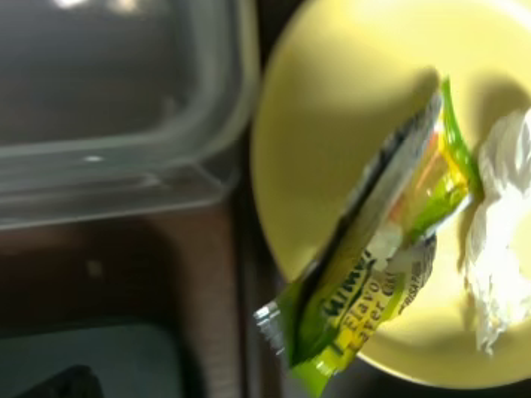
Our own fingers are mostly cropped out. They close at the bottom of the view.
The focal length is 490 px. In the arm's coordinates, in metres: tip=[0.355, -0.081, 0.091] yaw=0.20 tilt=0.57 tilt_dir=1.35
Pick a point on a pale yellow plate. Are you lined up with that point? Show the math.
Pale yellow plate: pixel (467, 11)
Spot straight below the gripper: (278, 346)
Gap right in the image ~ 0.092 m
Gap up in the image ~ 0.133 m
Image right, in the arm's axes = (cos(yaw), sin(yaw)) = (cos(0.20), sin(0.20)) = (0.980, 0.199)
Image up, in the arm's axes = (-sin(yaw), cos(yaw)) = (-0.199, 0.980)
Move = gap right * image right + gap up * image up = 0.092 * (0.980, 0.199) + 0.133 * (-0.199, 0.980) = (0.064, 0.149) m
New position = tip + move = (0.355, -0.081) + (0.064, 0.149) = (0.419, 0.068) m
Length of the move = sqrt(0.064**2 + 0.149**2) = 0.162 m
Lined up (within 0.02 m)? 0.162 >= 0.02, so no
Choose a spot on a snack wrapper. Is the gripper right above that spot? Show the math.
Snack wrapper: pixel (361, 282)
Spot straight below the gripper: (278, 346)
Gap right in the image ~ 0.032 m
Gap up in the image ~ 0.016 m
Image right, in the arm's axes = (cos(yaw), sin(yaw)) = (cos(0.20), sin(0.20)) = (0.980, 0.199)
Image up, in the arm's axes = (-sin(yaw), cos(yaw)) = (-0.199, 0.980)
Move = gap right * image right + gap up * image up = 0.032 * (0.980, 0.199) + 0.016 * (-0.199, 0.980) = (0.028, 0.022) m
New position = tip + move = (0.355, -0.081) + (0.028, 0.022) = (0.383, -0.059) m
Length of the move = sqrt(0.028**2 + 0.022**2) = 0.036 m
Lined up (within 0.02 m)? 0.036 >= 0.02, so no
